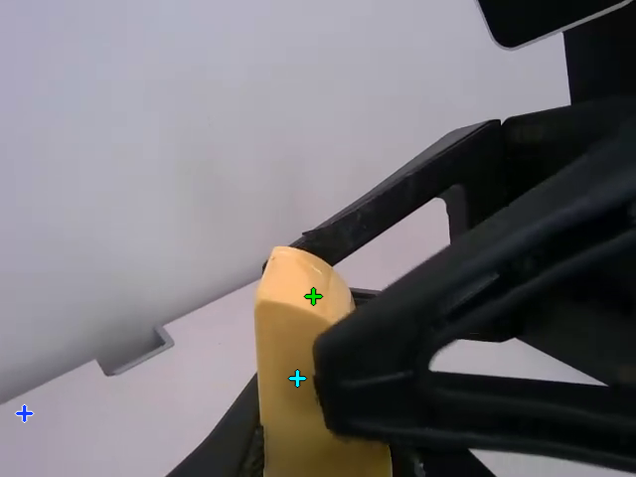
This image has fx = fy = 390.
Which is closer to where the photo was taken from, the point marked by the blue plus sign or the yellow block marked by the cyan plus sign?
It's the yellow block marked by the cyan plus sign.

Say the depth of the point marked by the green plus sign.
Roughly 7.1cm.

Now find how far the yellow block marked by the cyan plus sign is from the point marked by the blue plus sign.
Around 37.3cm.

